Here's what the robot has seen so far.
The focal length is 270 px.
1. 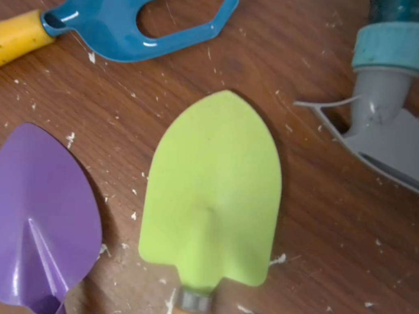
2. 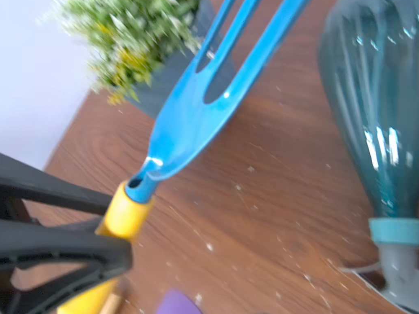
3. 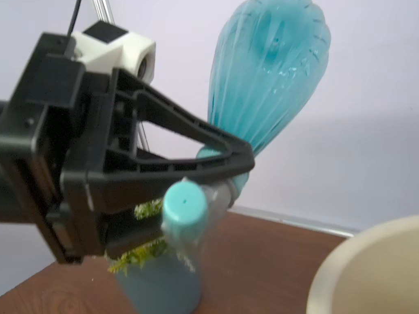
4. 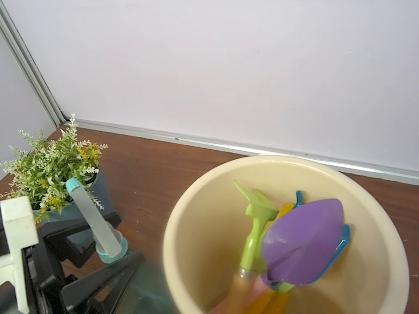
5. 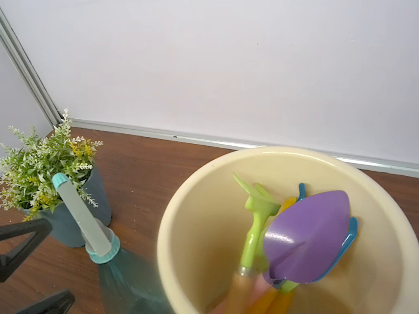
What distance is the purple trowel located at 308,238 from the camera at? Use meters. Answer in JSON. {"answer_m": 0.298}
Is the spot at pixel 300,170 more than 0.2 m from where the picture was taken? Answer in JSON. {"answer": true}
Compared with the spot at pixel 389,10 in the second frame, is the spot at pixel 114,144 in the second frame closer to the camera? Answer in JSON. {"answer": false}
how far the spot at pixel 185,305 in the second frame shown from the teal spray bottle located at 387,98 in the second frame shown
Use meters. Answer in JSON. {"answer_m": 0.237}
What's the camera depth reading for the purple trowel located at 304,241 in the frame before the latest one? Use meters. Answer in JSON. {"answer_m": 0.315}
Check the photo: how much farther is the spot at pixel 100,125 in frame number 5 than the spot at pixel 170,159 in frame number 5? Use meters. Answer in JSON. {"answer_m": 0.100}
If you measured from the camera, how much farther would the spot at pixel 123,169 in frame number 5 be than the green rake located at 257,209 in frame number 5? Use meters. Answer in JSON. {"answer_m": 0.330}
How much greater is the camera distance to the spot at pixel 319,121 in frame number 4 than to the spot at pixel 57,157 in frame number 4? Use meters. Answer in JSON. {"answer_m": 0.137}
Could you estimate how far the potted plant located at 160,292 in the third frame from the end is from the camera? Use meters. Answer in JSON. {"answer_m": 0.358}
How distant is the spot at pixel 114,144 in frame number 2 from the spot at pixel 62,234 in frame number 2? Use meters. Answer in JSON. {"answer_m": 0.353}
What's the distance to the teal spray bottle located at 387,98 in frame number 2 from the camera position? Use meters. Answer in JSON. {"answer_m": 0.207}
